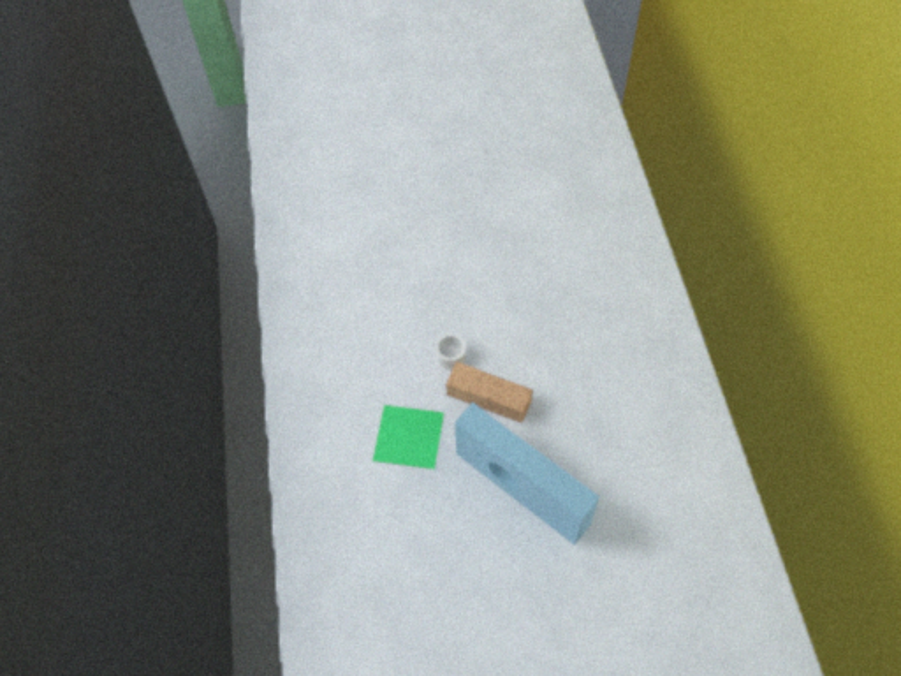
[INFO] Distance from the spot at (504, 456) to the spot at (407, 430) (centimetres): 14.5
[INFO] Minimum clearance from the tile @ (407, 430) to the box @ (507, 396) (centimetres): 2.0
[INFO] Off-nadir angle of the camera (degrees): 31
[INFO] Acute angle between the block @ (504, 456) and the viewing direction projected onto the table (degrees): 47
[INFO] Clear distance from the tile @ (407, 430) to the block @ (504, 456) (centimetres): 2.0
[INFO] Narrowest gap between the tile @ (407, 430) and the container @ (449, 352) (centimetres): 5.4
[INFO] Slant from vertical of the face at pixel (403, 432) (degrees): 90
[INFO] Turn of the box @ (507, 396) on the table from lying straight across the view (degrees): 23
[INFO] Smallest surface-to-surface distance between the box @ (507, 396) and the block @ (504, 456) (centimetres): 3.4
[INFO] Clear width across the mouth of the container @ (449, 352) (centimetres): 2.8
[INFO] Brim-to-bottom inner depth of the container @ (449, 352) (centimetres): 1.9
